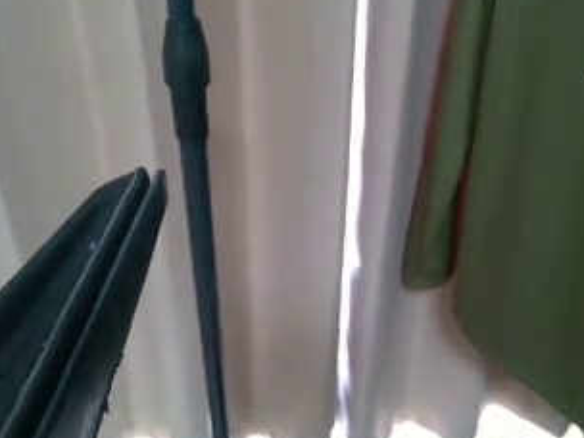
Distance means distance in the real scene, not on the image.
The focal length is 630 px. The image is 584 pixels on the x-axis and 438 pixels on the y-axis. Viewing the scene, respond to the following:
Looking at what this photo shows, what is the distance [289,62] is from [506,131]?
0.227 m

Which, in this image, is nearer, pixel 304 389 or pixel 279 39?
pixel 279 39

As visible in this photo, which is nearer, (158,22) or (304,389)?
(158,22)

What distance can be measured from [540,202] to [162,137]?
1.310ft

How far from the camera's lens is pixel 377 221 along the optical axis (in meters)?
0.734

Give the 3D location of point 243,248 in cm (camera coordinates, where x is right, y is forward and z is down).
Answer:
(-5.6, 75.8, 3.5)

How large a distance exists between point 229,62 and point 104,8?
120 mm

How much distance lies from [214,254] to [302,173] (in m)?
0.158

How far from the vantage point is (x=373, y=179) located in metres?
0.700

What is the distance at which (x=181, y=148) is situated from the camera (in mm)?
505

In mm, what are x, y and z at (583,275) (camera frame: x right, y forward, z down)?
(300, 624, 58)

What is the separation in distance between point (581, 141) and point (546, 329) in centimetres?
23.9

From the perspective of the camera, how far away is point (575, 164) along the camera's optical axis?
1.913 feet

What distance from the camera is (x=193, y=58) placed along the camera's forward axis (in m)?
0.458

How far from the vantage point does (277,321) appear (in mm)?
827

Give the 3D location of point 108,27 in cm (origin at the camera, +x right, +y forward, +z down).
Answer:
(-16.4, 58.2, -17.4)

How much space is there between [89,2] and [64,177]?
211 mm

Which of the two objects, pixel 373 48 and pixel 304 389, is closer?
pixel 373 48

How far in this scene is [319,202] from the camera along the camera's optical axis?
2.302 ft

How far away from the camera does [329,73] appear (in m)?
0.604

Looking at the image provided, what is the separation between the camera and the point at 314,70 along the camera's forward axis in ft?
1.984
